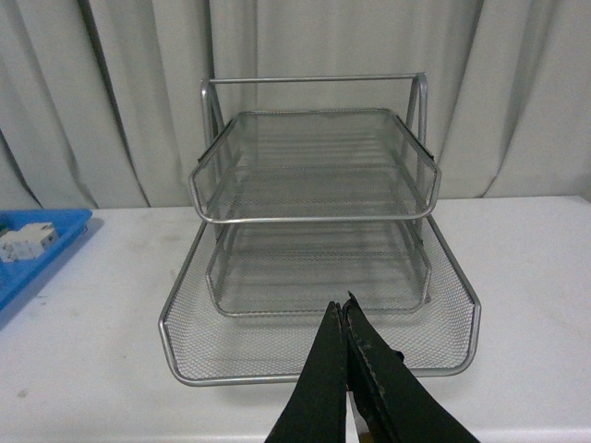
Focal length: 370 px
the camera and the point at x=485, y=284 less than 800 mm apart?
Yep.
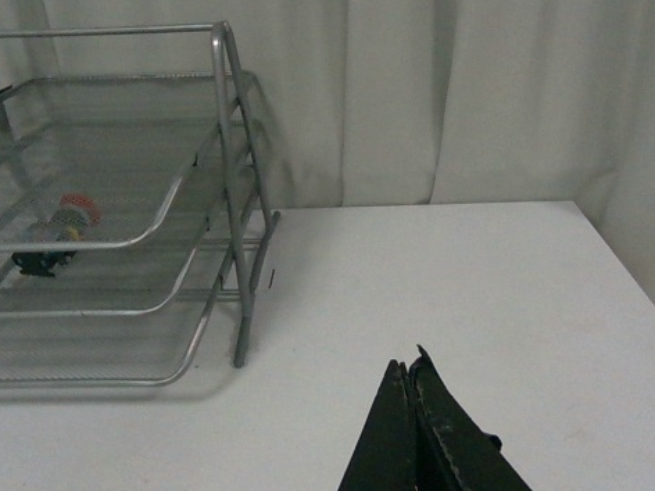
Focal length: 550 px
the camera and the point at x=153, y=422 less than 300 mm apart?
Nope.
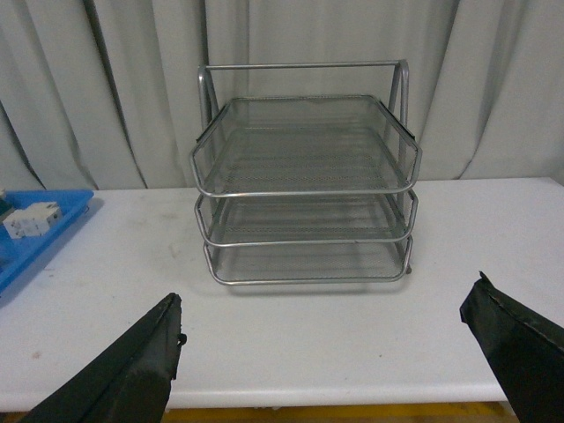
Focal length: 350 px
the camera and the point at x=323, y=76 less than 1000 mm apart?
Yep.
